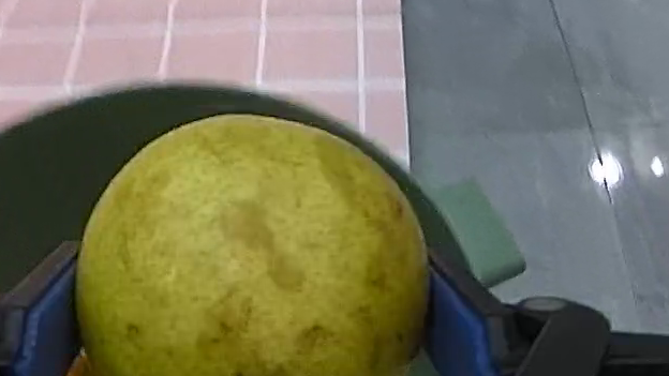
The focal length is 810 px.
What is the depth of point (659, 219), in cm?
74.0
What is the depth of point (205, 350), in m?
0.106
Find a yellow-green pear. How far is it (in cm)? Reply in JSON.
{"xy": [251, 300], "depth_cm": 10.8}
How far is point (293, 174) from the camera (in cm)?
11.8
